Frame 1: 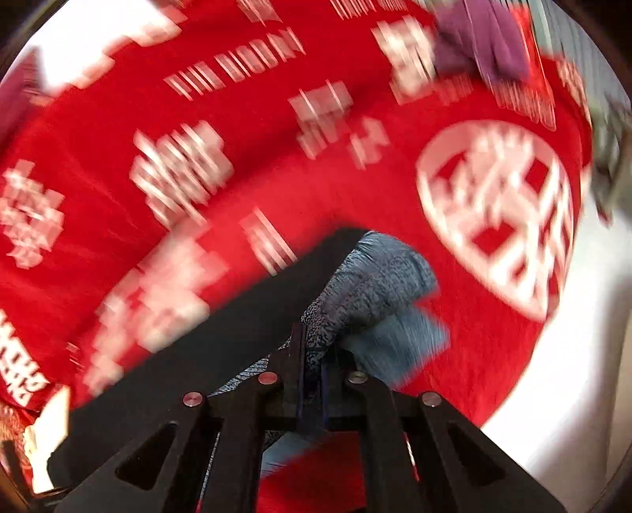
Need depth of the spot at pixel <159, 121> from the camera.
339 millimeters
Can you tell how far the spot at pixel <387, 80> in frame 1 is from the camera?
511 millimeters
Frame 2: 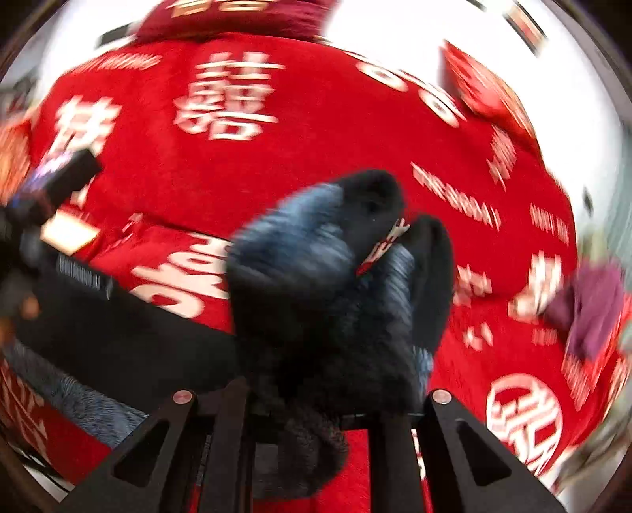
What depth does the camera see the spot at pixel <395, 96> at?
442 millimeters
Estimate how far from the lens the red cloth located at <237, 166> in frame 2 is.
459 millimeters
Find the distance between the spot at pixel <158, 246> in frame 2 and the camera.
449 millimeters
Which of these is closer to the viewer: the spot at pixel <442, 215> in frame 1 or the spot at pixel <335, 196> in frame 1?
the spot at pixel <442, 215> in frame 1
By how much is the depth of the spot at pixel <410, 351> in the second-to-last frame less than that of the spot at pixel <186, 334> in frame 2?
105 millimeters
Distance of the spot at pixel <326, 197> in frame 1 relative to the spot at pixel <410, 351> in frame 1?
255 millimeters
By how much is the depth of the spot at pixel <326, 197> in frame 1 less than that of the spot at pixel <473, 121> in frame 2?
137 millimeters
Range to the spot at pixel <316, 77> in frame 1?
439 millimeters
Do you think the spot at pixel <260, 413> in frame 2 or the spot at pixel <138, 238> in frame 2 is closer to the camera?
the spot at pixel <260, 413> in frame 2
